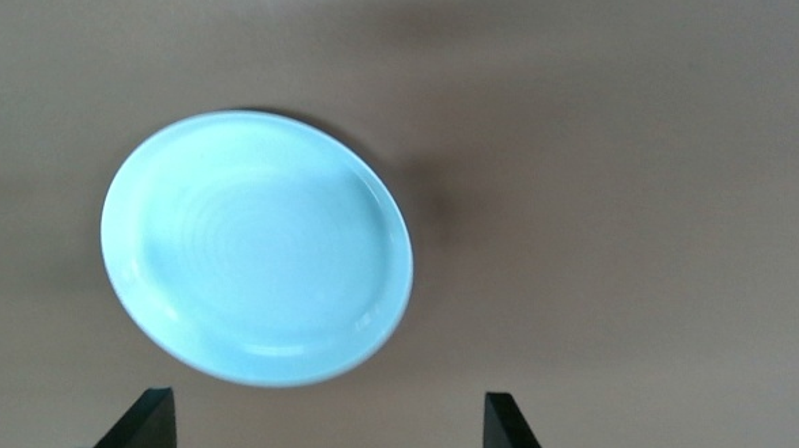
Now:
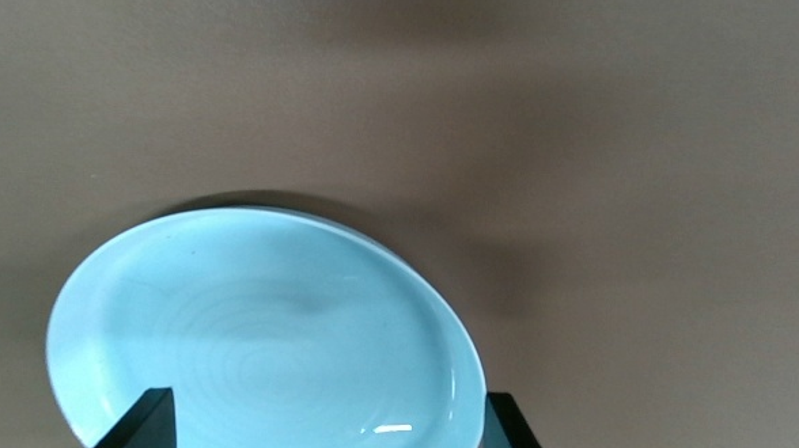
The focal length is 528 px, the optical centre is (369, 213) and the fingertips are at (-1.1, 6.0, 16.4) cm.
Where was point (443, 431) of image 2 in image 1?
[383, 299]
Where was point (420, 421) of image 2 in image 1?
[367, 294]
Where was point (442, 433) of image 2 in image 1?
[382, 301]
